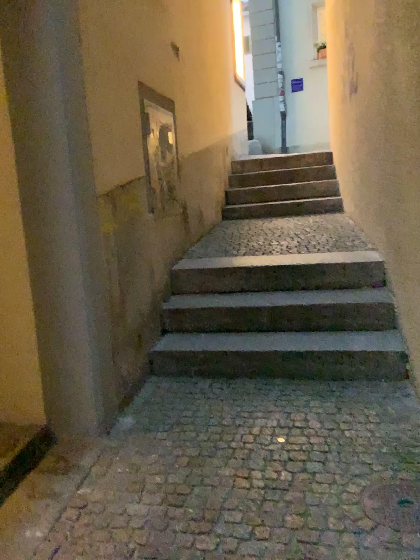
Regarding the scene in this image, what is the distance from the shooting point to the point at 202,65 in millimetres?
4817

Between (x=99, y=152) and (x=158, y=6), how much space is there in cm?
158

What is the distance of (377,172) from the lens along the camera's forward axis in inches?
140

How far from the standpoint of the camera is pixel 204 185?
4.90 m

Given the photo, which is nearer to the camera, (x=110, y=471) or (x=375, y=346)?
(x=110, y=471)

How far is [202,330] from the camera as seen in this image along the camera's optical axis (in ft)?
11.1

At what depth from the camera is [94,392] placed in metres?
2.39

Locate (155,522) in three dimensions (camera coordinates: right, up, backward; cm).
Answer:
(-18, -81, -184)

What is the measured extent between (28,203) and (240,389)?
1.45 metres

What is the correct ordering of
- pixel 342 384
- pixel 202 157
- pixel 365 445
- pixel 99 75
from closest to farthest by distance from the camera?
pixel 365 445
pixel 99 75
pixel 342 384
pixel 202 157

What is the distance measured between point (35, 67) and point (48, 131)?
10.3 inches

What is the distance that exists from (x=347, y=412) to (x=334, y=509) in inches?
30.1

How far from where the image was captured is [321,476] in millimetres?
2062

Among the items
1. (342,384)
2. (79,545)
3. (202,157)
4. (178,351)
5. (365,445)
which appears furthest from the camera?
(202,157)

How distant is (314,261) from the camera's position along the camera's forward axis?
3.59 metres

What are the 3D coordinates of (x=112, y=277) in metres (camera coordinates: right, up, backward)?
(-0.46, 0.01, -2.55)

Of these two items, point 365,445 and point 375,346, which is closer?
point 365,445

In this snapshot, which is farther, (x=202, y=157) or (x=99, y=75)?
(x=202, y=157)

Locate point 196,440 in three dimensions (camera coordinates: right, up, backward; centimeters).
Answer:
(-6, -70, -239)

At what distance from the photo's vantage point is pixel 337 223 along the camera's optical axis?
4.78 meters

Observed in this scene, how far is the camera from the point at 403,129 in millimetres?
2571

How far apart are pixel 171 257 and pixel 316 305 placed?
3.50ft

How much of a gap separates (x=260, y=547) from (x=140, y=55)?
2.56 meters
